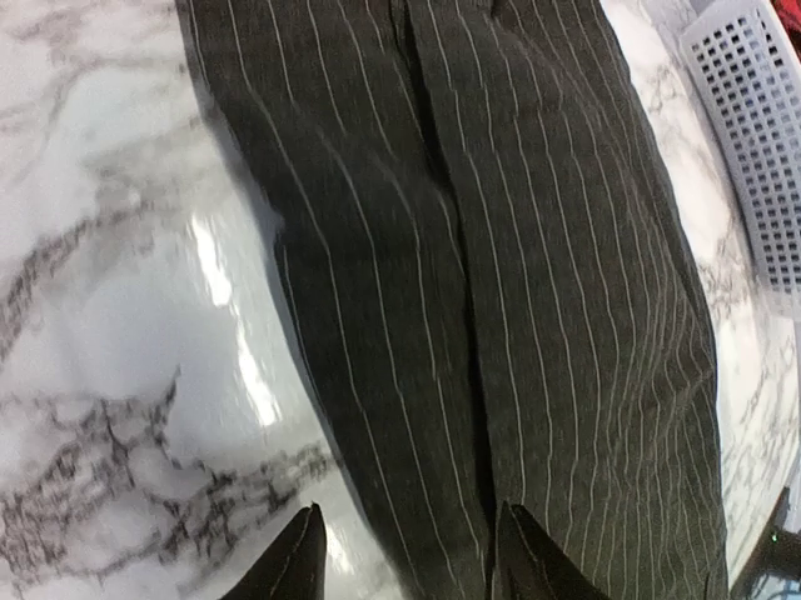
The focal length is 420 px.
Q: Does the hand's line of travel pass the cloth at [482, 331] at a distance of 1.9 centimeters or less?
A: Nope
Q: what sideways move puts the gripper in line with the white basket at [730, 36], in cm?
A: 26.0 centimeters right
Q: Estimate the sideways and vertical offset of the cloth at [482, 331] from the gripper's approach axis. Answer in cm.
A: 2.3 centimeters right, 2.3 centimeters up
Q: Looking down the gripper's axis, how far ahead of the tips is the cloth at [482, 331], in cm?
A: 5.9 centimeters
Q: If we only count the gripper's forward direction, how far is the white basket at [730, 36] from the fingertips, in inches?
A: 9.2 inches
